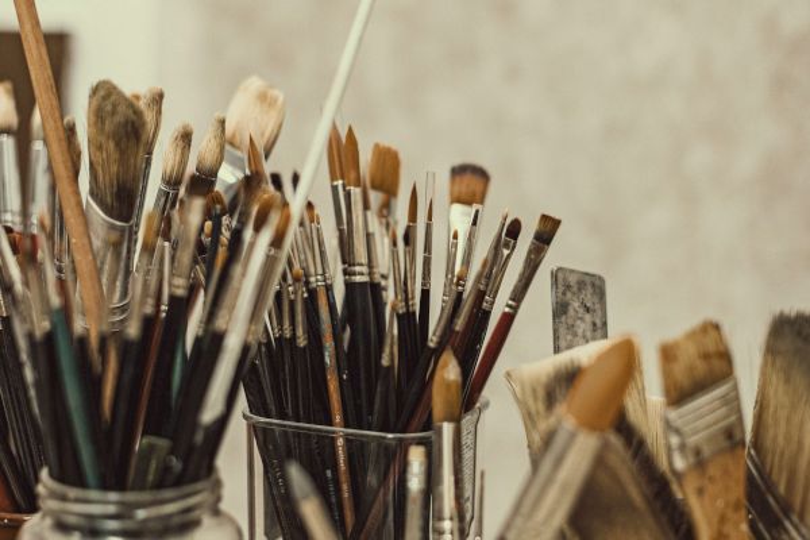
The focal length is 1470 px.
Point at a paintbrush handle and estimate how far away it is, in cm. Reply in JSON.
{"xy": [489, 358], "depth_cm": 64.1}
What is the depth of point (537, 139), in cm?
83.7
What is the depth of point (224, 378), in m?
0.542
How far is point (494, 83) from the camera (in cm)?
83.8
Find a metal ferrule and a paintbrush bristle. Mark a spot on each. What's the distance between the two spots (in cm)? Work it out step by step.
Metal ferrule: at (112, 259), depth ≈ 59.5 cm
Paintbrush bristle: at (115, 150), depth ≈ 56.8 cm
Gap across the image ≈ 4.3 cm
Depth gap = 59.5 - 56.8 = 2.7 cm
Straight-line distance = √(gap across the image² + depth gap²) = √(4.3² + 2.7²) = 5.1 cm
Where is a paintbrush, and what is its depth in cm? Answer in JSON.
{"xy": [150, 142], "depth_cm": 62.2}
